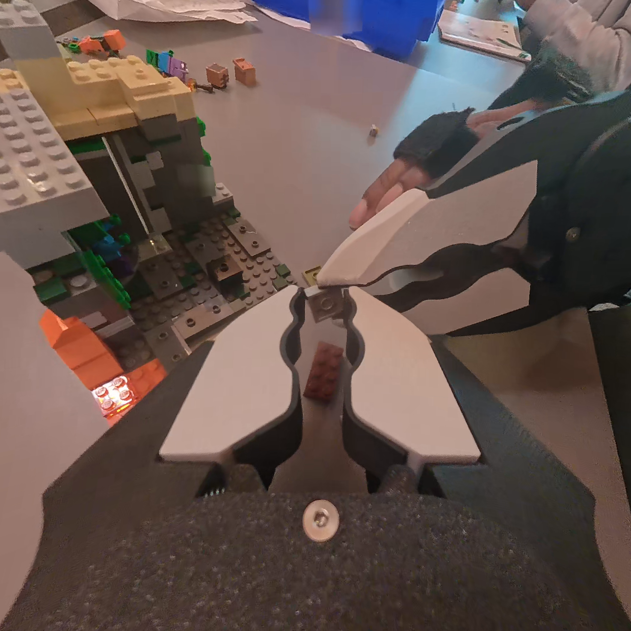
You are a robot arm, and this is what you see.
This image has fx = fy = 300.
(1) Which one is deeper in the image, the spot at (613,266) or the grey table seen at (317,115)?
Solution: the grey table seen at (317,115)
(2) Pick the nearer of the brown brick seen at (324,372) and the spot at (512,136).
Solution: the spot at (512,136)
(3) the spot at (53,166) vs the spot at (142,26), which is further away
Solution: the spot at (142,26)
(4) I need to know which is nearer the camera, the spot at (98,476) or the spot at (153,133).
Solution: the spot at (98,476)
(5) what is distance between the grey table seen at (317,115) and the brown brick seen at (324,372)
Solution: 11.5 inches
(6) how far the spot at (98,476) from the spot at (53,166)
Solution: 4.0 inches
(7) How far away does the spot at (130,78) sit from the point where this was shot?
Solution: 5.2 inches
